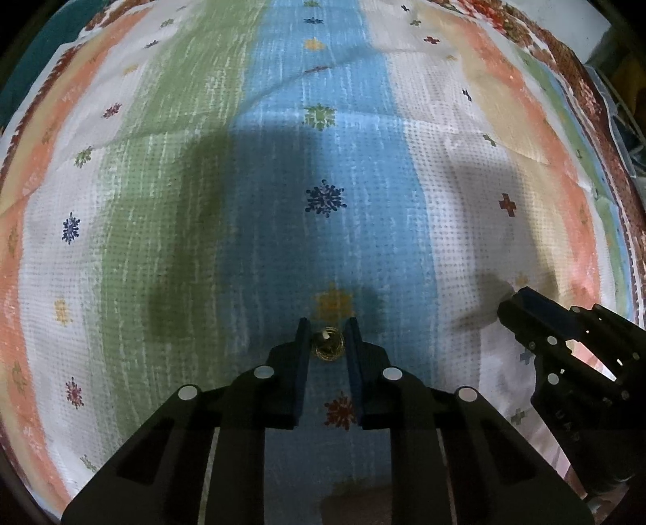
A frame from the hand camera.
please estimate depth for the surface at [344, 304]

The surface at [344, 304] sits about 12.7 cm away.

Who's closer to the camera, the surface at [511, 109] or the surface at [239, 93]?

The surface at [239, 93], by the look of it.

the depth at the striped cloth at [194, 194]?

Its depth is about 12.4 cm.

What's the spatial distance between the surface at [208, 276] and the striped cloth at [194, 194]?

The distance is about 4.9 cm.

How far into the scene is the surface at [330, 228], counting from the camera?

Roughly 13.2 cm.

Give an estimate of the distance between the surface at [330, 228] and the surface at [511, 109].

~27.5 cm

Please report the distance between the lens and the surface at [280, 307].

Its depth is about 12.1 cm.

